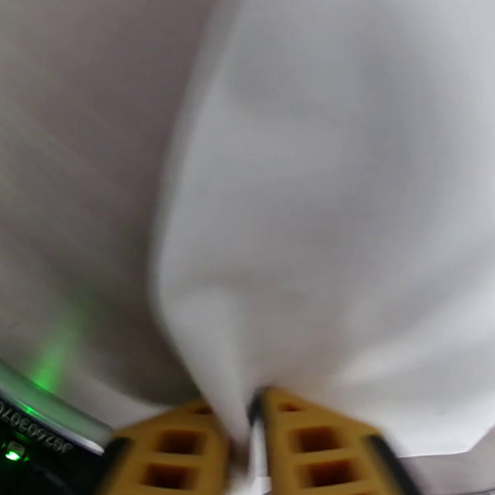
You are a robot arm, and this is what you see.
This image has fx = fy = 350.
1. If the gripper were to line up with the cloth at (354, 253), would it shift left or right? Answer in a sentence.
With respect to the fingers, the cloth at (354, 253) is located on the right.
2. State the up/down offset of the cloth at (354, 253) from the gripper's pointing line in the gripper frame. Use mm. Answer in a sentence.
Relative to where the jaws point in the wrist view, the cloth at (354, 253) is 49 millimetres up.
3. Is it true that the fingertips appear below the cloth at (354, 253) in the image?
Yes.
